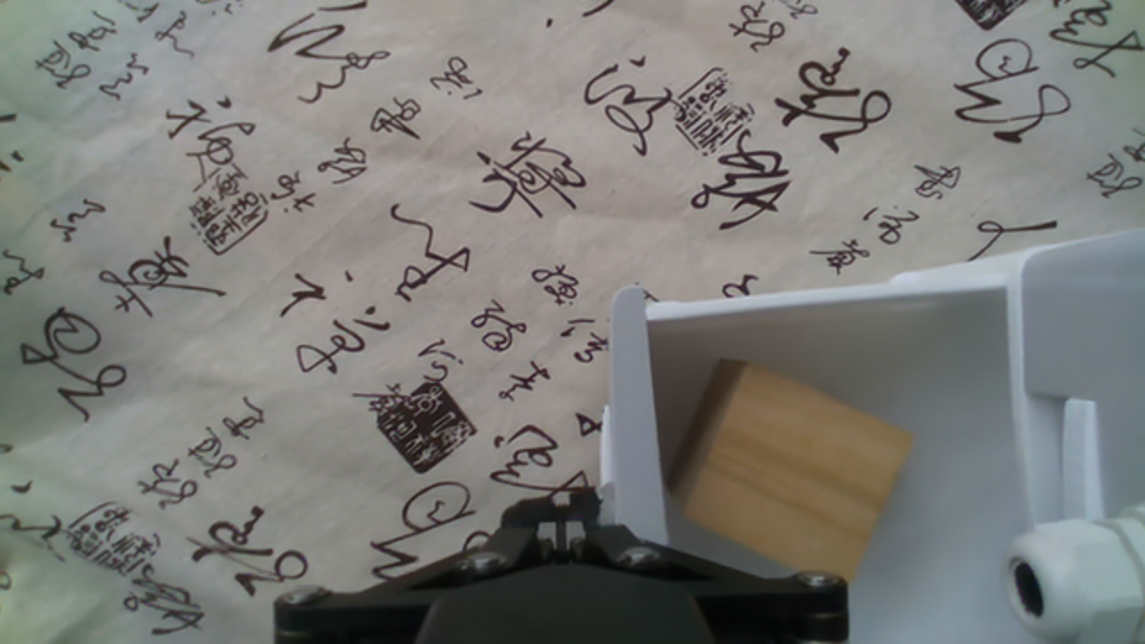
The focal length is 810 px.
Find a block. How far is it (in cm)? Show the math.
Location: (784, 467)
Endpoints: (751, 545), (820, 392)
Size in the image = √((820 − 751)² + (545 − 392)²) = 168 px
Actual size ≈ 5.8 cm
Depth = focal length × actual size / size in the image = 810 × 5.8 / 168 = 28.0 cm
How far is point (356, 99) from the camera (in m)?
0.335
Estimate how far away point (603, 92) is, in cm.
33.9
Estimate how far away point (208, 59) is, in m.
0.333
